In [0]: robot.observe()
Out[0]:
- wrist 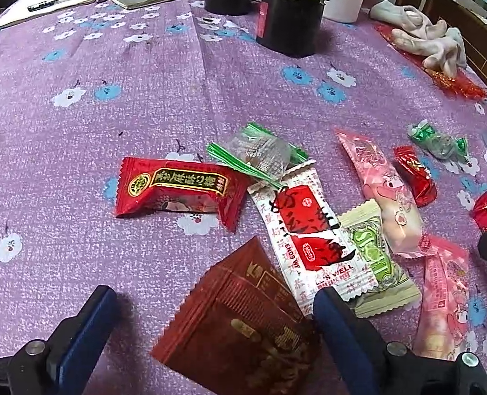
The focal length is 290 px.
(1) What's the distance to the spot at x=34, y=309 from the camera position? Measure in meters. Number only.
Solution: 0.098
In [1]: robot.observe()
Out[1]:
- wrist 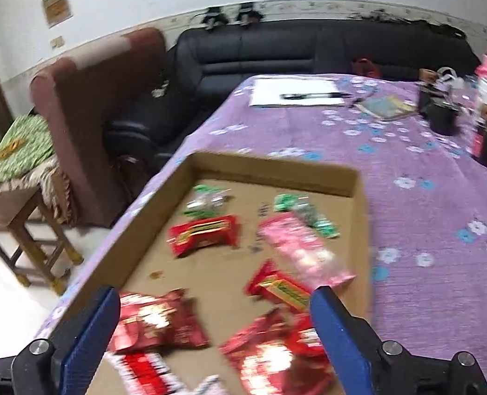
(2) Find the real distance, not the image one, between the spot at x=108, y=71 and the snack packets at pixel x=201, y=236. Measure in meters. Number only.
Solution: 1.299
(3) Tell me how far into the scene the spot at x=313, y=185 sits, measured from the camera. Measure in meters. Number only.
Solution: 0.316
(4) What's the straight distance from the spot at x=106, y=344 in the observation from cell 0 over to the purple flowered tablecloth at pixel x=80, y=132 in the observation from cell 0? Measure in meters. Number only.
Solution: 0.130
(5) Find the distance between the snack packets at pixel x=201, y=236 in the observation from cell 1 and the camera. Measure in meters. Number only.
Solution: 0.258
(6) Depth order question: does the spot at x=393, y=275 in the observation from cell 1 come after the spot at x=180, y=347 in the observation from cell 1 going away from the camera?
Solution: Yes.
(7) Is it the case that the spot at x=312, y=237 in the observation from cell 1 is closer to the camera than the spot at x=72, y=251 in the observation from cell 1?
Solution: Yes.
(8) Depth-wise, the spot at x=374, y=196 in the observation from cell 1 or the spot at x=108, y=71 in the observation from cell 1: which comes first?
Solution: spot at x=374, y=196 in the observation from cell 1
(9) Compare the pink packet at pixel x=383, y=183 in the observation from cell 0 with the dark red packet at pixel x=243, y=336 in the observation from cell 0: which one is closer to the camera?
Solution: dark red packet
